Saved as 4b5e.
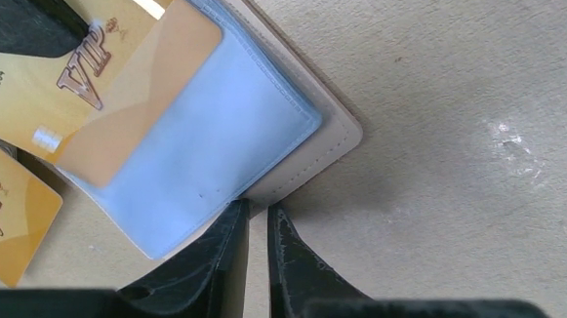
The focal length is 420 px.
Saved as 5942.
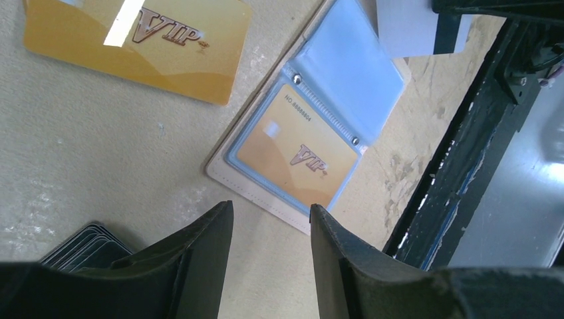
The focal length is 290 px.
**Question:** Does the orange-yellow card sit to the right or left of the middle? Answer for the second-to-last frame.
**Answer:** left

